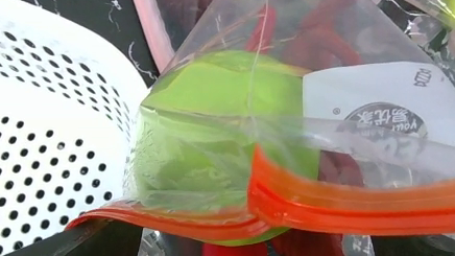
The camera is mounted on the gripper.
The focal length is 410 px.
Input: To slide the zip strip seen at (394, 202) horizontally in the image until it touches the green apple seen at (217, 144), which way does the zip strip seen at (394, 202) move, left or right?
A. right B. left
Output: B
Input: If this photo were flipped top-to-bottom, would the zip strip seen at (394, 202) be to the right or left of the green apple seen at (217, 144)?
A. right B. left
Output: A
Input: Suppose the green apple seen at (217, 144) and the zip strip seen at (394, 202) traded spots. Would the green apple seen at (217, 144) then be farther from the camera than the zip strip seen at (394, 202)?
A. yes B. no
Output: B
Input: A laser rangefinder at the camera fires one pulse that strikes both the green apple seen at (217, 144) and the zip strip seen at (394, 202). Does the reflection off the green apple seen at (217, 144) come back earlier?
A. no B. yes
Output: A
